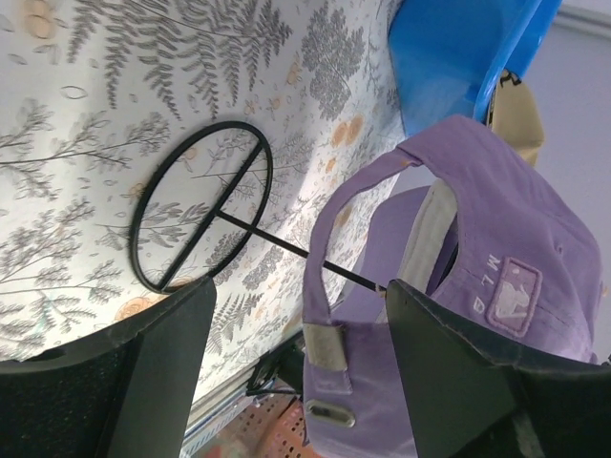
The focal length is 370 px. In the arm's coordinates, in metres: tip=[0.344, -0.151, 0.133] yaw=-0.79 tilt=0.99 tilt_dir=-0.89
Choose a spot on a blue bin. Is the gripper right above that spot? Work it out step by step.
Blue bin: pixel (452, 47)
Spot straight below the gripper: (102, 164)
Error right in the picture ≈ 0.316 m
Error up in the picture ≈ -0.053 m, ignoring height (the point only appears above the landing spot because of the viewpoint)
Picture right, in the arm's axes = (cos(yaw), sin(yaw)) = (cos(-0.79), sin(-0.79)) = (0.704, -0.710)
Picture up, in the arm's axes = (-sin(yaw), cos(yaw)) = (0.710, 0.704)
Move = error right × picture right + error up × picture up = 0.316 × (0.704, -0.710) + (-0.053) × (0.710, 0.704) = (0.185, -0.262) m
Goal = tip + move = (0.344, -0.151) + (0.185, -0.262) = (0.529, -0.413) m
Distance to move = √(0.185² + (-0.262)²) = 0.321 m
Lined up (within 0.02 m)? 0.321 ≥ 0.02, so no
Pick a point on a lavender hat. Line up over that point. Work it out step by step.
Lavender hat: pixel (522, 279)
Spot straight below the gripper: (102, 164)
Error right in the picture ≈ 0.053 m
Error up in the picture ≈ -0.002 m
Picture right, in the arm's axes = (cos(yaw), sin(yaw)) = (cos(-0.79), sin(-0.79)) = (0.704, -0.710)
Picture up, in the arm's axes = (-sin(yaw), cos(yaw)) = (0.710, 0.704)
Move = error right × picture right + error up × picture up = 0.053 × (0.704, -0.710) + (-0.002) × (0.710, 0.704) = (0.036, -0.039) m
Goal = tip + move = (0.344, -0.151) + (0.036, -0.039) = (0.380, -0.190) m
Distance to move = √(0.036² + (-0.039)²) = 0.053 m
Lined up before the move (within 0.02 m)? 0.053 ≥ 0.02, so no
